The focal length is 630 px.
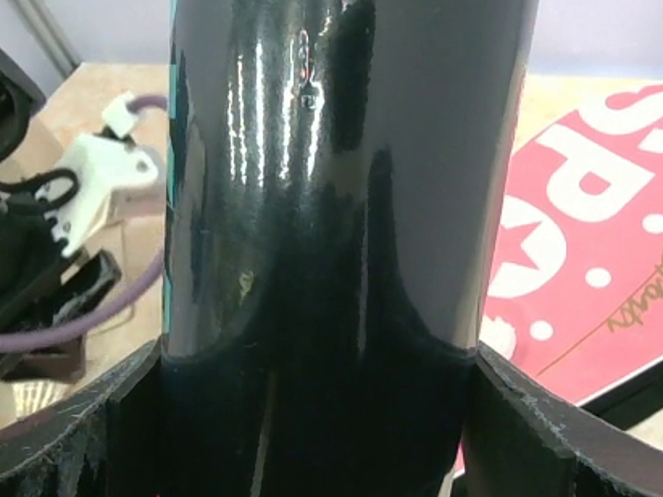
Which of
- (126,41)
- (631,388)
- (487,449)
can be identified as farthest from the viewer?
(126,41)

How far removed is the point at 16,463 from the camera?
0.249 feet

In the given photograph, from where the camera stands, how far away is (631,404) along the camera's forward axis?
409 millimetres

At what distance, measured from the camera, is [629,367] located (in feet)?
1.366

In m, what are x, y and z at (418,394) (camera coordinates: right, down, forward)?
(0.015, 0.025, 0.107)

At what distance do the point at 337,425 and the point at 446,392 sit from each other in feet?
0.074

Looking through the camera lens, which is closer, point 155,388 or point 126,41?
point 155,388

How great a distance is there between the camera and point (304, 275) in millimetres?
96

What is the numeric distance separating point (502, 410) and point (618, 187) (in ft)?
1.521

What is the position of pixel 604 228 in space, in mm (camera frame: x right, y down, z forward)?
(215, -16, 497)

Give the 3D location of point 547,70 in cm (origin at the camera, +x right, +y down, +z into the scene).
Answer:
(22.8, -18.7, 66.8)

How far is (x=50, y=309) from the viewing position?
36.3 centimetres

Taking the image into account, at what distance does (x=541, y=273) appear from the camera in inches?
19.21

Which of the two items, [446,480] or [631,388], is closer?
[446,480]

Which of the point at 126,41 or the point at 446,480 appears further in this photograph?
the point at 126,41

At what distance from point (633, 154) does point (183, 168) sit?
515 millimetres

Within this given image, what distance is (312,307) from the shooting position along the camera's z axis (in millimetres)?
97

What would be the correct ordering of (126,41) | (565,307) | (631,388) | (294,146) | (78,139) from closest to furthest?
1. (294,146)
2. (78,139)
3. (631,388)
4. (565,307)
5. (126,41)

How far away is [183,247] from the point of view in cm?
10.5

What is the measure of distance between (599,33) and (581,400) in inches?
15.11

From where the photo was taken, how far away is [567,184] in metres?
0.530

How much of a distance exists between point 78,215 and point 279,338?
0.954 feet
